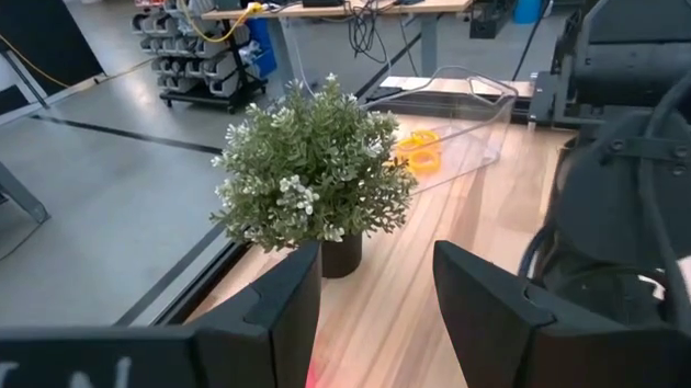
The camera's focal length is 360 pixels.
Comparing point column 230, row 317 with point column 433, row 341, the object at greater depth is point column 433, row 341.
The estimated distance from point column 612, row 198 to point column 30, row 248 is 101.7 inches.
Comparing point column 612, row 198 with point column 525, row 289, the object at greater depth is point column 612, row 198.
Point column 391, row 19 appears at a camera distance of 117.1 inches.
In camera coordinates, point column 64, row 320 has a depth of 59.3 inches.
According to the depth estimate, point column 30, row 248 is 76.3 inches from the camera.
